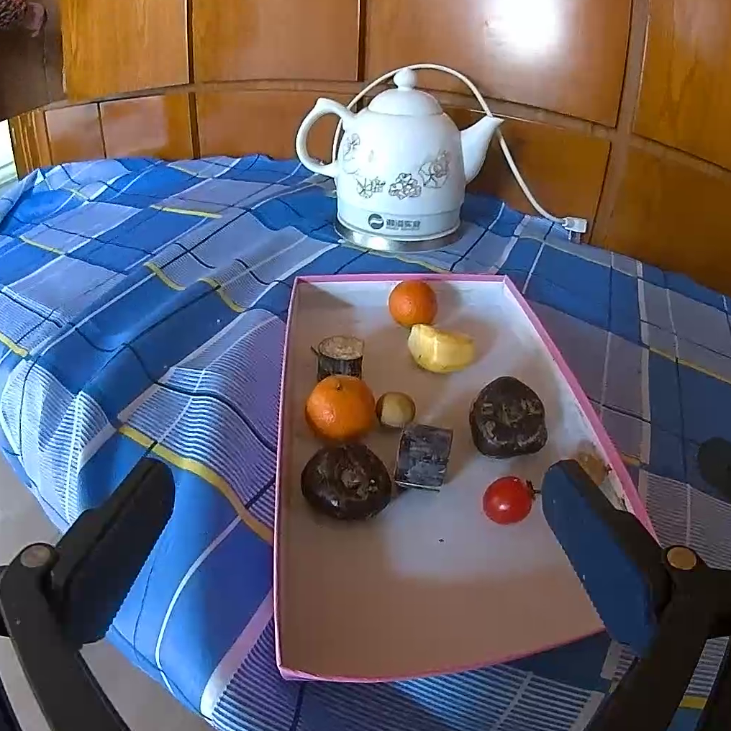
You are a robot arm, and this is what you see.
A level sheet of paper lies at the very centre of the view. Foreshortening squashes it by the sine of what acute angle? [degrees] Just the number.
41

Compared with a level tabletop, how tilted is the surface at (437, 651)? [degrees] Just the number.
0

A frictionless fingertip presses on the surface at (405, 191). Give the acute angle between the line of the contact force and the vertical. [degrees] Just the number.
88

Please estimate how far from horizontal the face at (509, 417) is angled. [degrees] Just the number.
23

